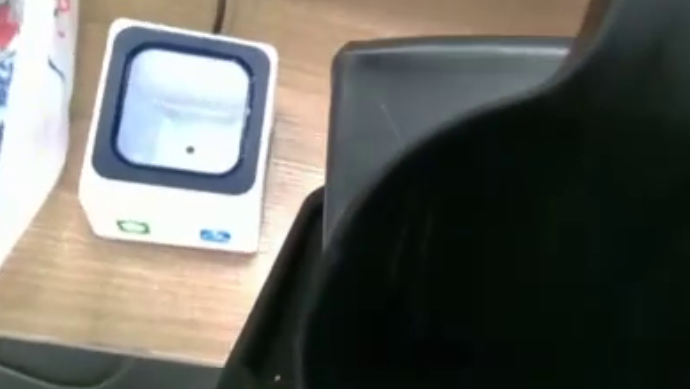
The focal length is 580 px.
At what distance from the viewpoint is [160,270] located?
36.1 centimetres

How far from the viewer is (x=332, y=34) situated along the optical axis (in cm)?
44.5

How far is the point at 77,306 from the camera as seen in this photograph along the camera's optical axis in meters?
0.34

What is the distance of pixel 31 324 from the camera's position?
335 millimetres

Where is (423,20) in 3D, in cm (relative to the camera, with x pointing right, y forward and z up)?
(6.3, 46.5, 13.7)

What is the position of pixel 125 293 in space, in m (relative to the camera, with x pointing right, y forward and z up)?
(-0.129, 0.350, -0.059)

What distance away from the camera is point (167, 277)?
0.36 m

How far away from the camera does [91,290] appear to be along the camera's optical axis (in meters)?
0.35

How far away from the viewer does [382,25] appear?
45.7 centimetres

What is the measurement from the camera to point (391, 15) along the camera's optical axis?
46.0cm

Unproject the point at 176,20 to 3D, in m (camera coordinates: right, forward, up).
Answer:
(-0.117, 0.424, 0.122)

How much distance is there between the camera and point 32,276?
34.5 cm
